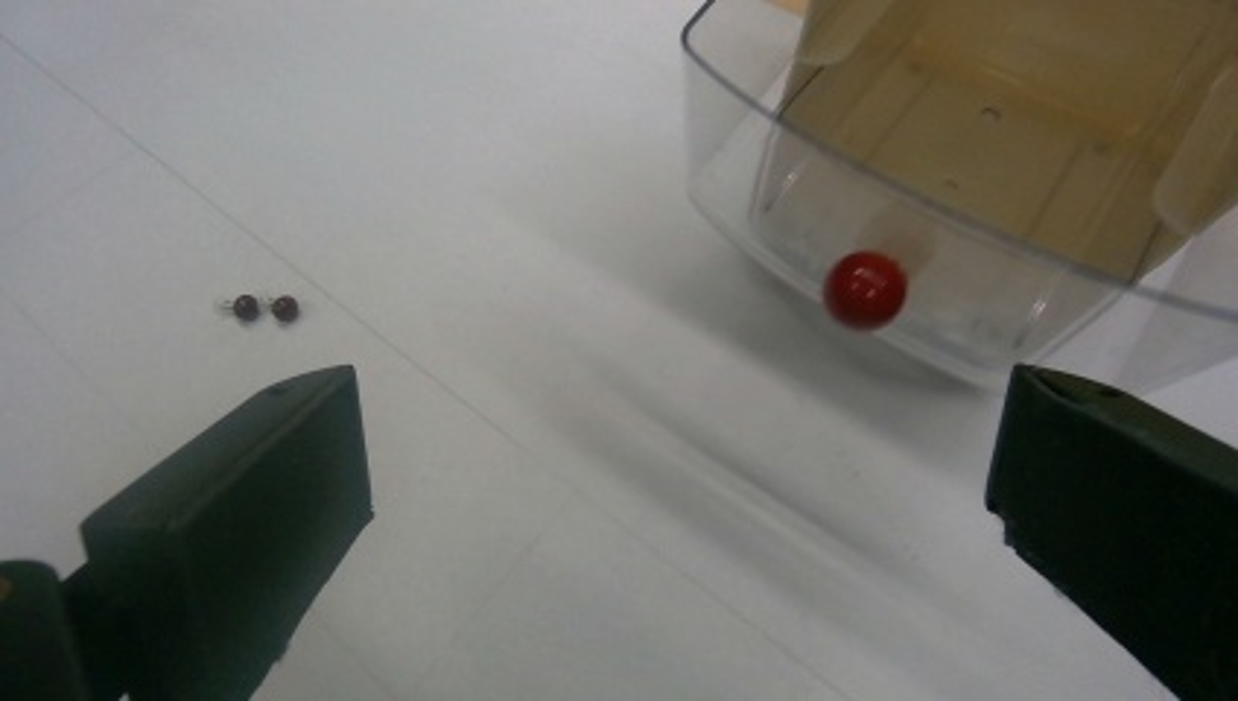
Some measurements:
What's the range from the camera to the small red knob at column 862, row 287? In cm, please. ~13.4 cm
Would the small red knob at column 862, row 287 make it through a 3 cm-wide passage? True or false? True
